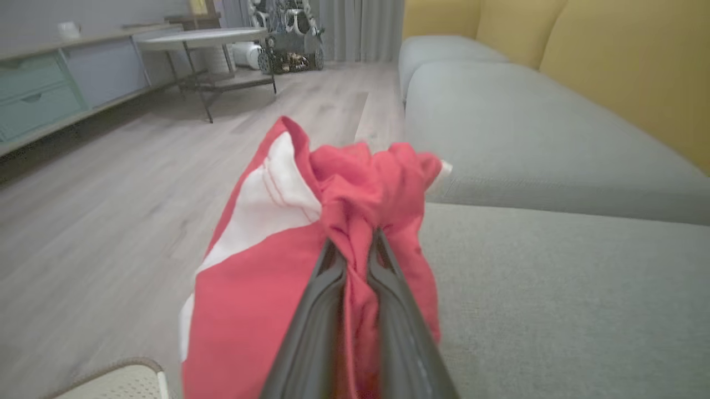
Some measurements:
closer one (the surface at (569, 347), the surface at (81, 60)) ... The surface at (569, 347).
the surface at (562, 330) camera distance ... 216 millimeters.
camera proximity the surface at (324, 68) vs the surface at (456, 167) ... The surface at (456, 167).
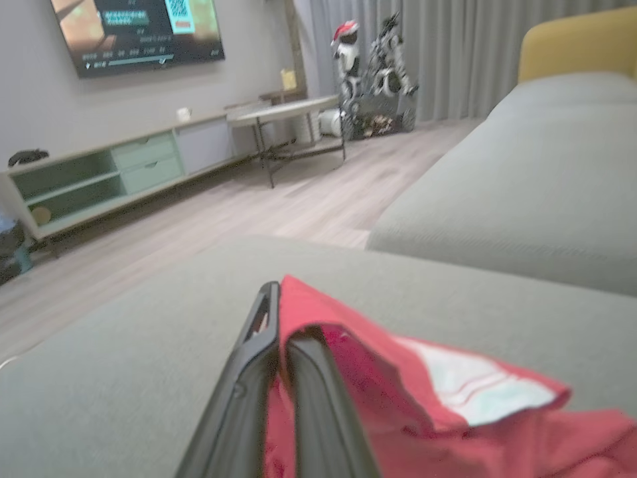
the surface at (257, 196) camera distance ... 2114 millimeters.
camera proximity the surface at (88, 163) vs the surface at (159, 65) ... The surface at (88, 163).
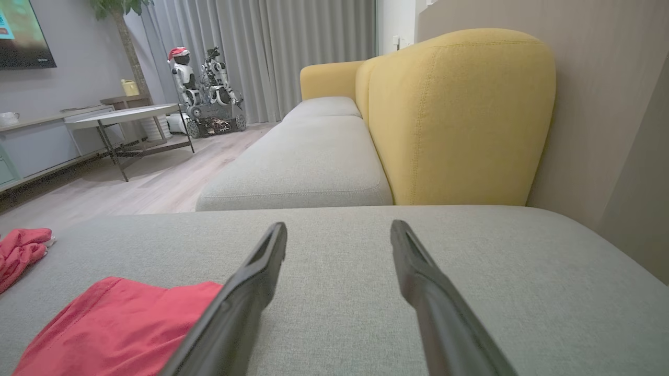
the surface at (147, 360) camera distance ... 212 millimeters.
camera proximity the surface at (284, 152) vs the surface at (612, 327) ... The surface at (612, 327).
